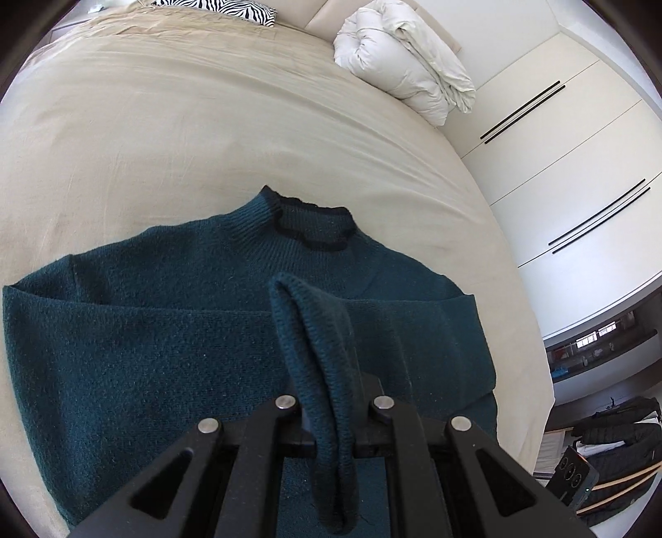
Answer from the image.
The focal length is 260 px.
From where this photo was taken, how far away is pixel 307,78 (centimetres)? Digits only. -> 46.9
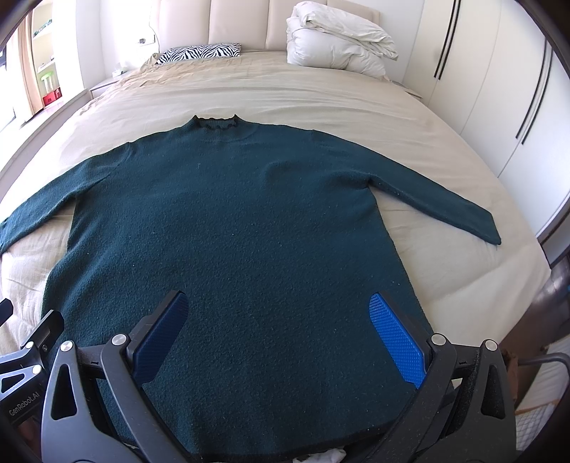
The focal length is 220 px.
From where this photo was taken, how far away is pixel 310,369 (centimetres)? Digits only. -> 17.1
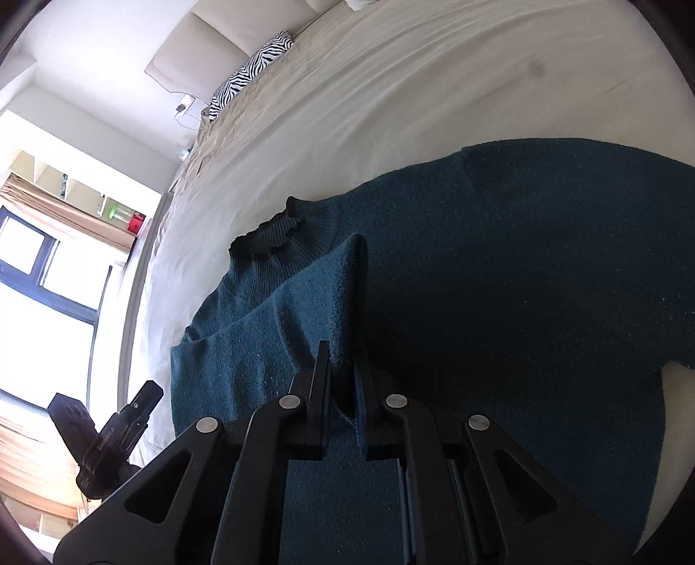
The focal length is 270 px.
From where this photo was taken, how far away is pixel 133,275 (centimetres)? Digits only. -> 138.9
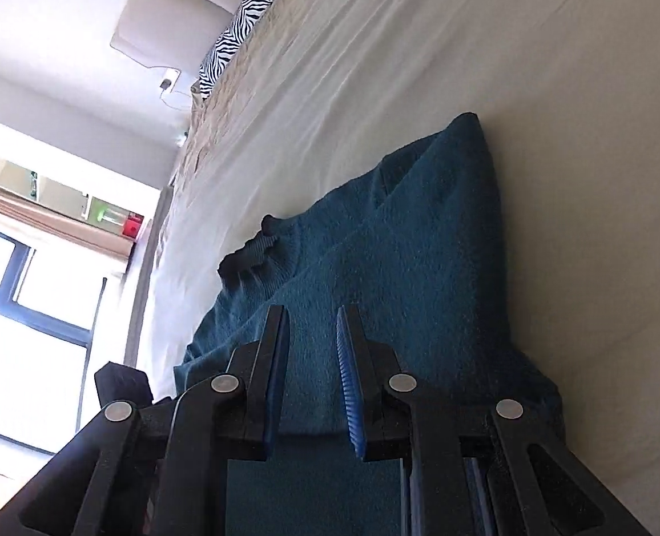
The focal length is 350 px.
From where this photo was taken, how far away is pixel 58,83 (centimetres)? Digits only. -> 164.6
